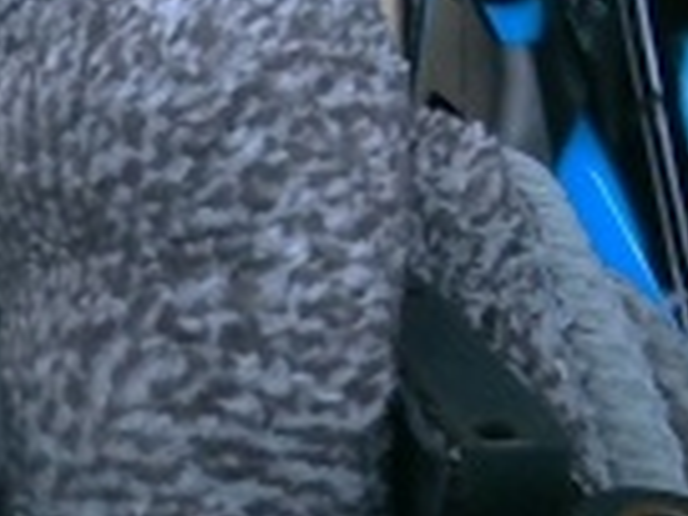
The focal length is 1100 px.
The additional distance from the camera to pixel x=624, y=442, beyond pixel x=346, y=376, is 2 cm.
From the lens, the nubby grey terry cloth at x=129, y=260 is about 7 cm away.
Pixel x=144, y=513 lies at roughly 6 cm from the camera.
From the viewpoint of this photo, pixel x=467, y=68 is 15 cm away.
